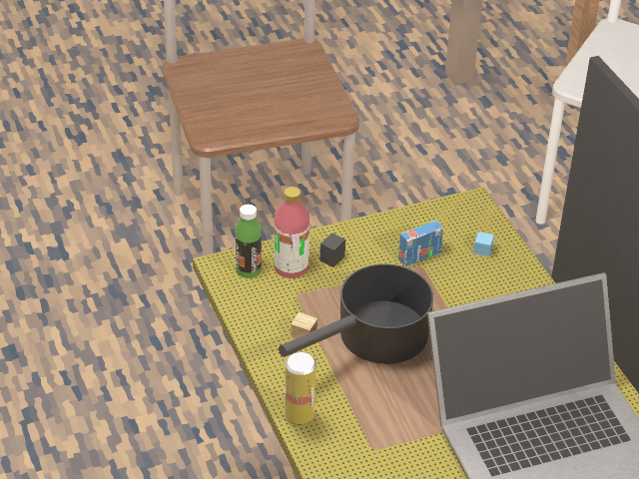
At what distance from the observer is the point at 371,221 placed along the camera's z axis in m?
3.01

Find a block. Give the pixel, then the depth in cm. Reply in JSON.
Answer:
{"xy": [303, 325], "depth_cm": 273.3}

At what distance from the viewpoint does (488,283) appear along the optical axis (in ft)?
9.44

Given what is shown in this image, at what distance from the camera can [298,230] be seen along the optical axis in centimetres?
279.5

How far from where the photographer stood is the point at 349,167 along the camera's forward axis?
3850 mm

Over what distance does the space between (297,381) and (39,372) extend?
137.8 cm

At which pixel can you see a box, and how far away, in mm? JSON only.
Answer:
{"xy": [420, 242], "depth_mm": 2887}

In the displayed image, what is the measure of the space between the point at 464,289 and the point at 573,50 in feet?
6.29

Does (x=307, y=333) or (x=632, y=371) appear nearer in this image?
(x=307, y=333)

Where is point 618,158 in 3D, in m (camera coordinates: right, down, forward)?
(0.600, -0.163, 2.979)

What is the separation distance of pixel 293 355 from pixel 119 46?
2489mm

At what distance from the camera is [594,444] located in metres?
2.56

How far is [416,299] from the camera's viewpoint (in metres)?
2.79

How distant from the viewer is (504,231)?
3.00 metres

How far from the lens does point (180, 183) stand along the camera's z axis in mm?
4221

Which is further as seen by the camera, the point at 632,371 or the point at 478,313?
the point at 632,371

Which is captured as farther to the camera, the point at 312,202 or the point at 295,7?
the point at 295,7

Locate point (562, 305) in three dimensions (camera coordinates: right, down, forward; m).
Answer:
(0.427, 0.117, 2.607)

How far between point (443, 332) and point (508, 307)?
125 millimetres
